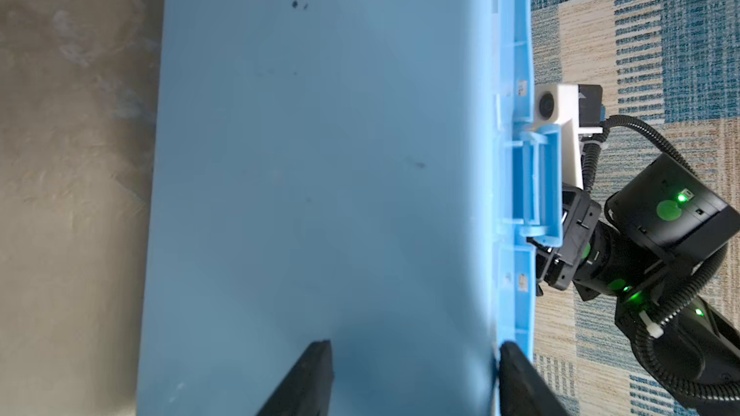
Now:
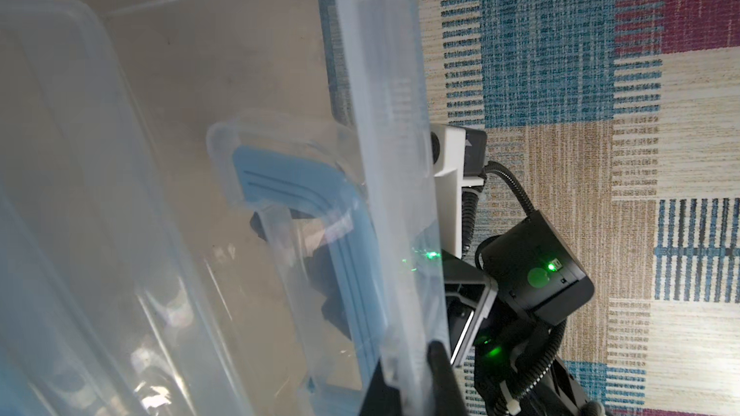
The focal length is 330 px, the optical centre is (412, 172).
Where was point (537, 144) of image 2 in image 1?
[737, 138]
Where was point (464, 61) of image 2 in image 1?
[640, 55]
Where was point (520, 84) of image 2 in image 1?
[713, 73]
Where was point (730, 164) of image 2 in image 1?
out of view
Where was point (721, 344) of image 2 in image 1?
out of view
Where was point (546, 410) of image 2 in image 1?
moved
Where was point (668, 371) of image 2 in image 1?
out of view
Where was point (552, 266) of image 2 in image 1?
moved
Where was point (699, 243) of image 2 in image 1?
out of view
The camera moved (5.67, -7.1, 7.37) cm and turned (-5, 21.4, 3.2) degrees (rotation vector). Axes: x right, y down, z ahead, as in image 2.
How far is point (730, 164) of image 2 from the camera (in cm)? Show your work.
In image 1: out of view, so can't triangulate
Depth by eye ≈ 47.9 cm
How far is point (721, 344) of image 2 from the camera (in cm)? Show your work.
In image 1: out of view, so can't triangulate
Depth by eye ≈ 53.1 cm
